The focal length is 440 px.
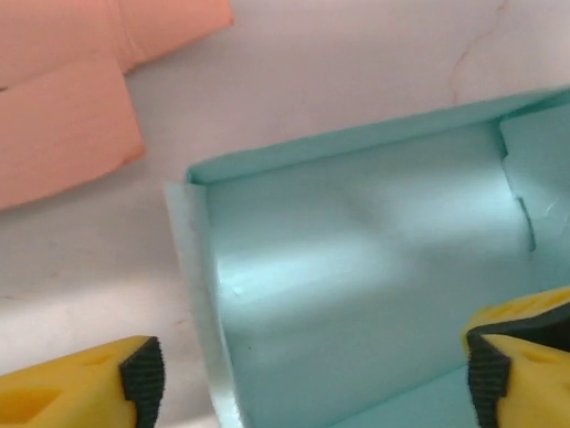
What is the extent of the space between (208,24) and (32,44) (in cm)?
5.7

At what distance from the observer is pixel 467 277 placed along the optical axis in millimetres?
184

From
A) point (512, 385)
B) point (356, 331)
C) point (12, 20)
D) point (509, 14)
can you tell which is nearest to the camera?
point (512, 385)

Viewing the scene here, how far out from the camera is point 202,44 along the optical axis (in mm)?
155

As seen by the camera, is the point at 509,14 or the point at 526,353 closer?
the point at 526,353

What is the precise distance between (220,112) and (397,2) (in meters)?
0.090

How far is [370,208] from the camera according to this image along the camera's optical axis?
172 millimetres

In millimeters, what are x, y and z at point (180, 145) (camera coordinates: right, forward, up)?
(-36, 152, 24)

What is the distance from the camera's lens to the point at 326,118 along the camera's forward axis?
0.548 feet

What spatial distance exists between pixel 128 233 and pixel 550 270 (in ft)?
0.577

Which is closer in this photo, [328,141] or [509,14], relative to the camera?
[328,141]

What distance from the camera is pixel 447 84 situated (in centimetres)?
18.3

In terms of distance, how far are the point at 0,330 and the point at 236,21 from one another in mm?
128

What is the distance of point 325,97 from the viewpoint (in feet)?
0.548

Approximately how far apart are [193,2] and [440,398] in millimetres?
171

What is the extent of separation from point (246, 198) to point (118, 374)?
0.088 meters

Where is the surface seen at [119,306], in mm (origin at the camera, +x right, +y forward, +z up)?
(-54, 146, -30)

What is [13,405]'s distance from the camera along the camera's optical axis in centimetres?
7.4

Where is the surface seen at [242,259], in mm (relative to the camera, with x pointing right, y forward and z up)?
(-15, 158, -16)

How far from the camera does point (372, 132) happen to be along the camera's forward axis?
0.165 meters

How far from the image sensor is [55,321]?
0.464 ft

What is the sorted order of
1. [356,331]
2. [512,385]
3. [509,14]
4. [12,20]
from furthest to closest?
1. [509,14]
2. [356,331]
3. [12,20]
4. [512,385]

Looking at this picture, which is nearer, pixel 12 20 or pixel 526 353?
pixel 526 353
